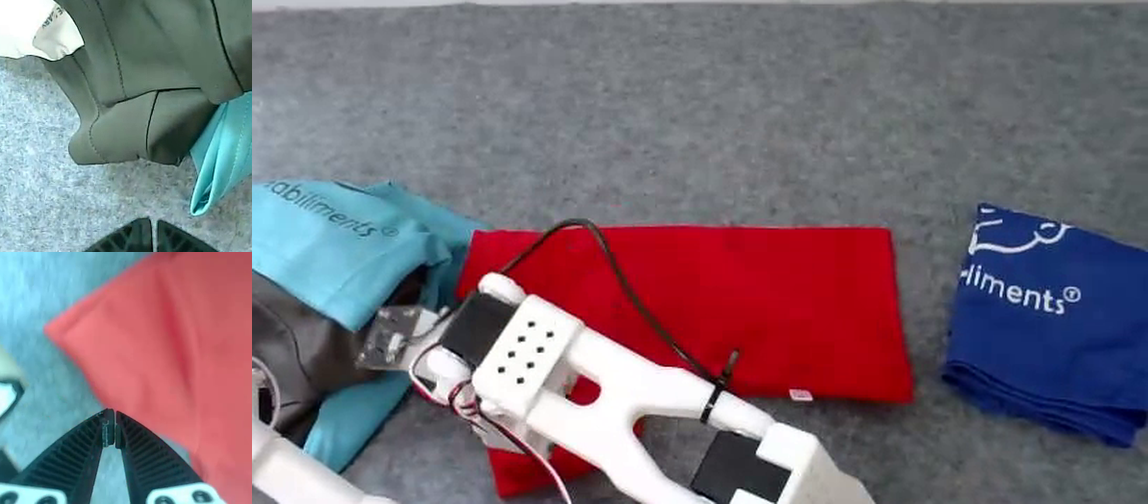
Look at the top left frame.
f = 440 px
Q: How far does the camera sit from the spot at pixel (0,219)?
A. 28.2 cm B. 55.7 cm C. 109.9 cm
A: A. 28.2 cm
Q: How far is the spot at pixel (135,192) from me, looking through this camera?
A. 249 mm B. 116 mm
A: A. 249 mm
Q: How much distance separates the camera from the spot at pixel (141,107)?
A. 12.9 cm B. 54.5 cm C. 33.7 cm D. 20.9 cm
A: D. 20.9 cm
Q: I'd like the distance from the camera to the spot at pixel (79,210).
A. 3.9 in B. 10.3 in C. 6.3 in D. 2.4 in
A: B. 10.3 in
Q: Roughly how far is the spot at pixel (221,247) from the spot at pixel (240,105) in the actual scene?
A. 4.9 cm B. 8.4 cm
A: B. 8.4 cm
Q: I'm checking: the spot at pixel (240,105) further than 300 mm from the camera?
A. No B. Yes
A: A. No
